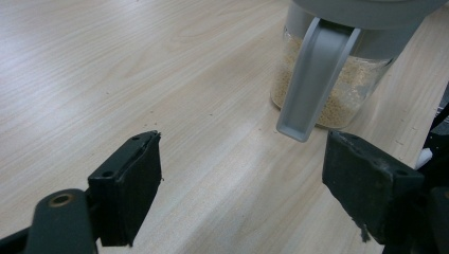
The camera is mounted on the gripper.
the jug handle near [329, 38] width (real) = 2.1 cm.
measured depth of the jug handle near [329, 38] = 11.4 cm.
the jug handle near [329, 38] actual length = 7.0 cm.
